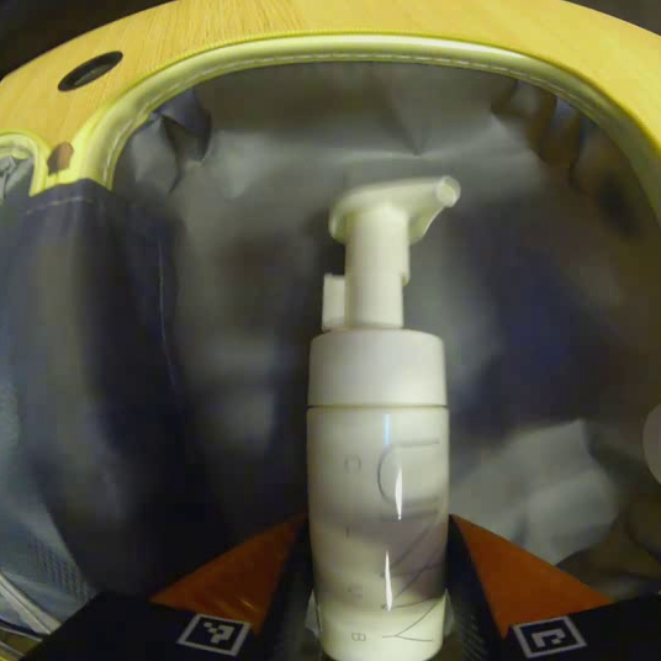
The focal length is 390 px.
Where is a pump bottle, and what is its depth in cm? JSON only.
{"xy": [377, 454], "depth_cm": 9.7}
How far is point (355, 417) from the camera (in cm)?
9.9
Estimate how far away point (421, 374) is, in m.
0.104
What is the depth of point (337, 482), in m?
0.100
